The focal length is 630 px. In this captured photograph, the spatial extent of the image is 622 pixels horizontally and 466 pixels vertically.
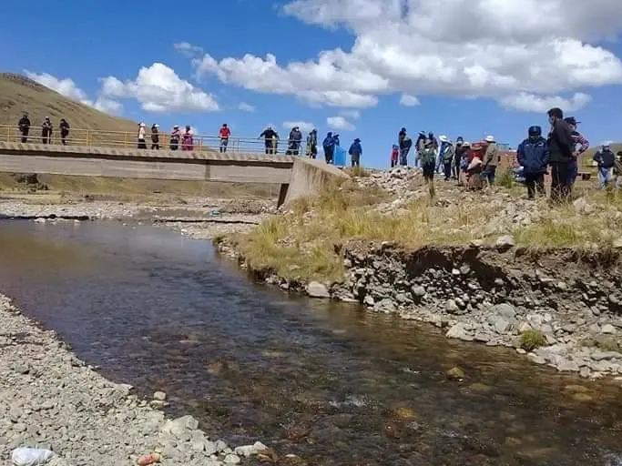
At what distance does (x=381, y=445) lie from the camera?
346 inches

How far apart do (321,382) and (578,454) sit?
4.21 meters

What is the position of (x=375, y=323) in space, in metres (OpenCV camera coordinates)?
(1.62, 2.29, 16.17)

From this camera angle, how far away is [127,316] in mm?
15890

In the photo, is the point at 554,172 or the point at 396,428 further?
the point at 554,172

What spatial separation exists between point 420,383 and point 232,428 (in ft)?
12.5

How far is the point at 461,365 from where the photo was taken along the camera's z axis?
12.6 meters

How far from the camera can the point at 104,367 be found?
11.6m

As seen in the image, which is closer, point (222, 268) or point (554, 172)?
point (554, 172)

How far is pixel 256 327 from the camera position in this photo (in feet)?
50.1

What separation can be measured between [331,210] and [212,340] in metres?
14.1

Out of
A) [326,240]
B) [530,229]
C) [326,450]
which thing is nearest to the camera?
[326,450]

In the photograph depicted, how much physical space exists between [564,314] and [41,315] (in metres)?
12.4

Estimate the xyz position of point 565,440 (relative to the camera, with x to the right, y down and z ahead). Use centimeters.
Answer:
(357, 290, 921)

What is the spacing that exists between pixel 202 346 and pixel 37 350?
10.7ft

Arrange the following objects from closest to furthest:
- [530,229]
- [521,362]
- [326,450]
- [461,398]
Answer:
[326,450]
[461,398]
[521,362]
[530,229]

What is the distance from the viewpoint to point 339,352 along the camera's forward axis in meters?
13.2

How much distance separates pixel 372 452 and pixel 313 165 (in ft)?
105

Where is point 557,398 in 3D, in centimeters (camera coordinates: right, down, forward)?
(411, 275, 1090)

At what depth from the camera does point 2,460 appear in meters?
7.34

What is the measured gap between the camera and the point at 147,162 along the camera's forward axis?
45.8 meters

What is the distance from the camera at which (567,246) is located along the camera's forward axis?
47.6 feet

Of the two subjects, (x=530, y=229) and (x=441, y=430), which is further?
(x=530, y=229)
